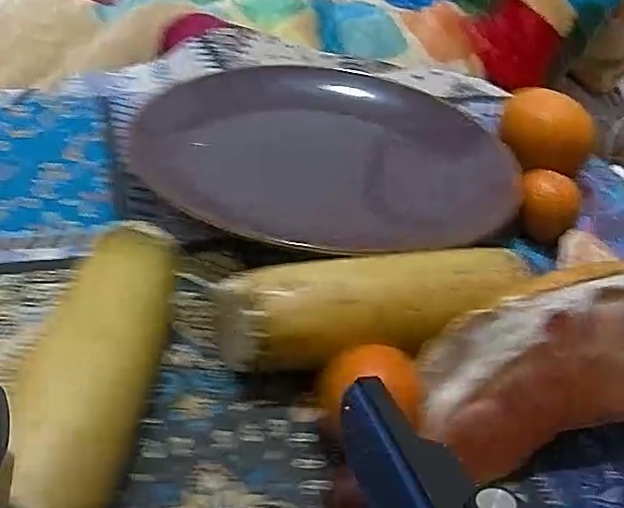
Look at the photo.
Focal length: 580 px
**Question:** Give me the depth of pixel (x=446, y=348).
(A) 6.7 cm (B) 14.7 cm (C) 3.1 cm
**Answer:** B

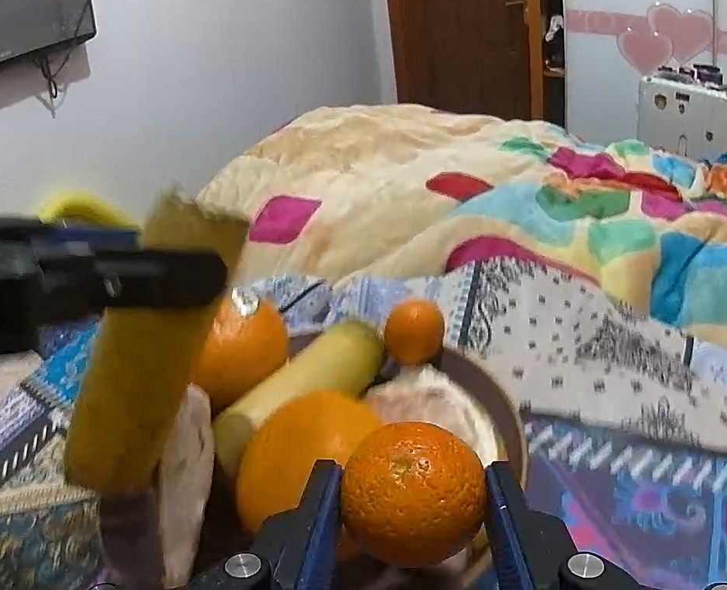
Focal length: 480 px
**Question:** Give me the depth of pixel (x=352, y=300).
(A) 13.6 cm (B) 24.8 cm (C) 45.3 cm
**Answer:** C

